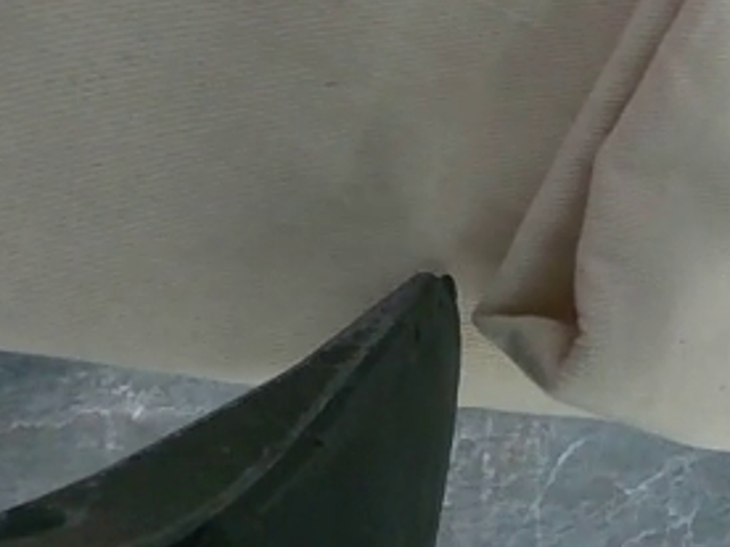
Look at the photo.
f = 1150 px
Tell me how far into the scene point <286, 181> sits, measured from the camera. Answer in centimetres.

approximately 15.5 centimetres

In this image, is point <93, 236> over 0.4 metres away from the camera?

nope

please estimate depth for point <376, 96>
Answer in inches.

approximately 6.1 inches

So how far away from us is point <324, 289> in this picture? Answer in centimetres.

approximately 16.4 centimetres

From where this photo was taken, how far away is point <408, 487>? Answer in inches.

approximately 4.9 inches

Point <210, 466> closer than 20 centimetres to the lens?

yep

